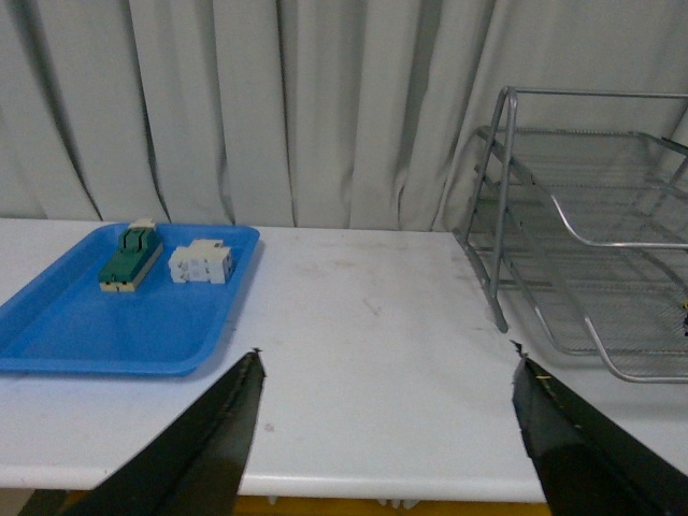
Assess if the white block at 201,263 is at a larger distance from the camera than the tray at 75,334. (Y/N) Y
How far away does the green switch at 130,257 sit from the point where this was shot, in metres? I'd say 0.581 metres.
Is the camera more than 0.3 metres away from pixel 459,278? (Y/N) Y
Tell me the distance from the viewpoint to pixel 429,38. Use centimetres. The depth is 57.3 centimetres.
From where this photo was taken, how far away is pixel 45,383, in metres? It's 0.431 metres away.
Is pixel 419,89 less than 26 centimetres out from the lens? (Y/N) N
